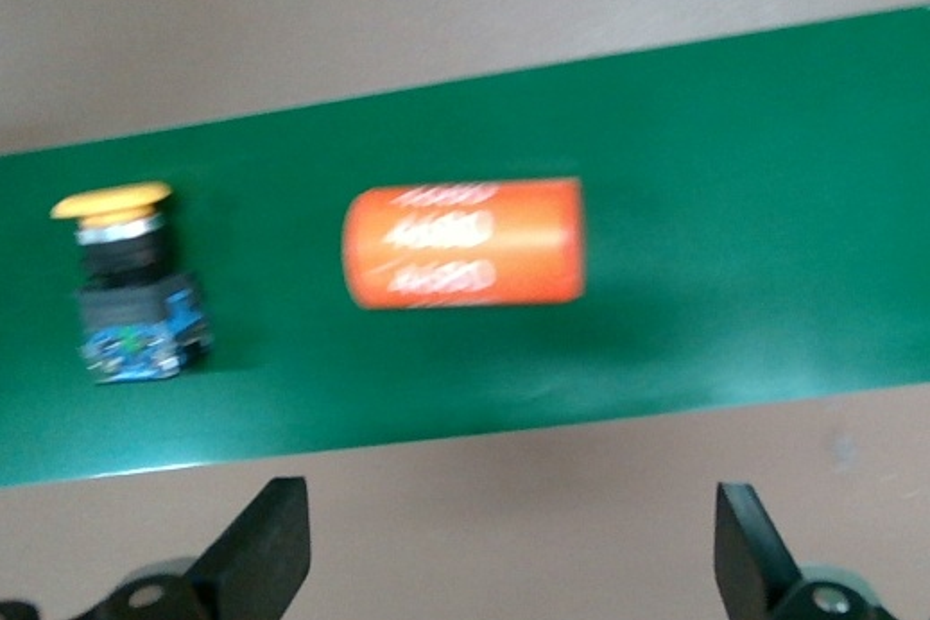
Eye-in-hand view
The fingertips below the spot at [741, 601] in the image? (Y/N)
N.
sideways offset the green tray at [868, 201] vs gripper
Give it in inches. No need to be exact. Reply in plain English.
The arm's lateral step to align the jaws with the green tray at [868, 201] is 5 in right.
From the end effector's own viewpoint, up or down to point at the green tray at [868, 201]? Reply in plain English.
To point straight at the green tray at [868, 201], the robot's hand shifts in its camera picture up.
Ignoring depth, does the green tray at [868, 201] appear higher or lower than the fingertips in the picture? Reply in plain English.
The green tray at [868, 201] is higher in the picture.
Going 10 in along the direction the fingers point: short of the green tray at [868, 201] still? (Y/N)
N
